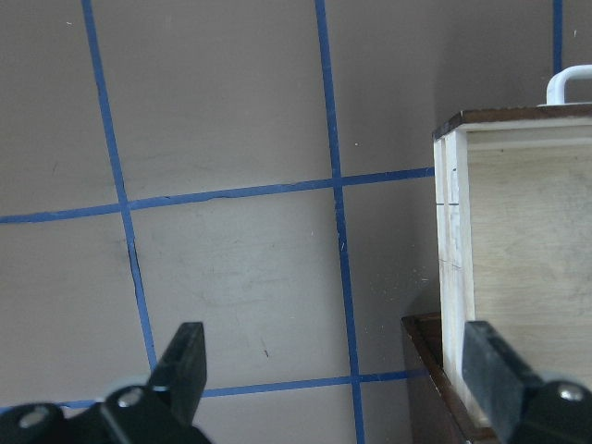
> Tell me whether the white bar handle is left or right of the end effector. Answer in a sentence.
That's right.
> How far to go forward till I'm level with the white bar handle? Tell me briefly.
Around 19.6 cm to go.
> Up or down, and how much, to bring the fingers in line with the white bar handle in the wrist camera picture? Tell me briefly.
10.7 cm up relative to the gripper axis.
